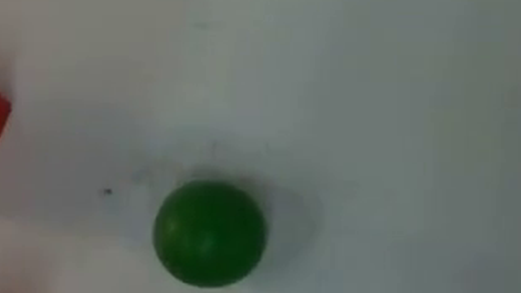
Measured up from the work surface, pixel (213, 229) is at 4 cm.
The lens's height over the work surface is 42 cm.
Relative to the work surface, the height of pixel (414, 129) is 0 cm.
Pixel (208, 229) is 4 cm above the work surface.
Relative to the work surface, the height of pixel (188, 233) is 4 cm.
